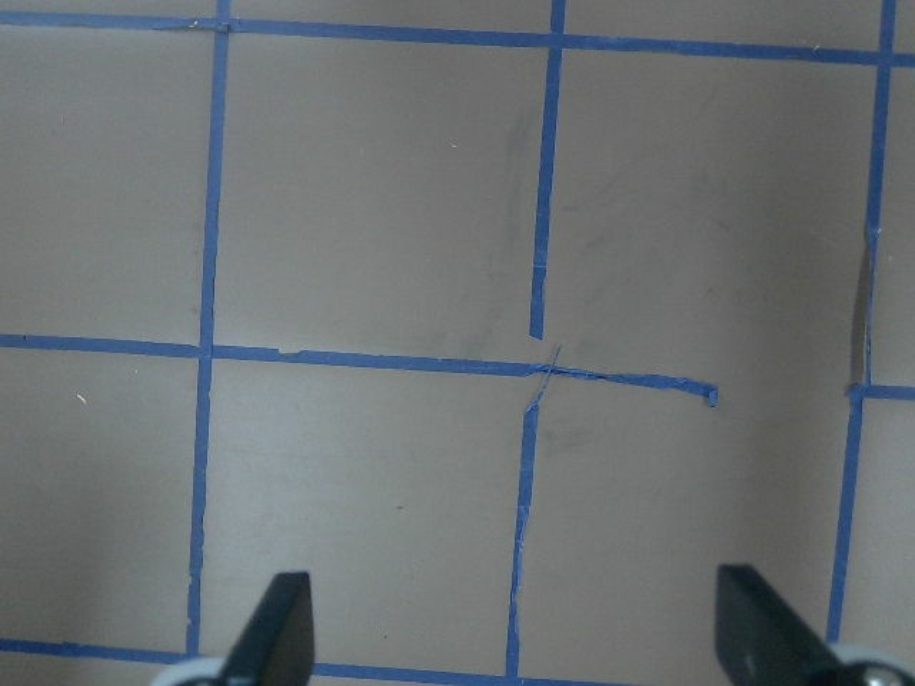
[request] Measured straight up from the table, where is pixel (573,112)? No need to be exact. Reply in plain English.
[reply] Its height is 0 mm.
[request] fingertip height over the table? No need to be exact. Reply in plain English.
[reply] The tips are 329 mm up.
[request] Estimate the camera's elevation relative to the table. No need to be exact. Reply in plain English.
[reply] The camera is at 487 mm.
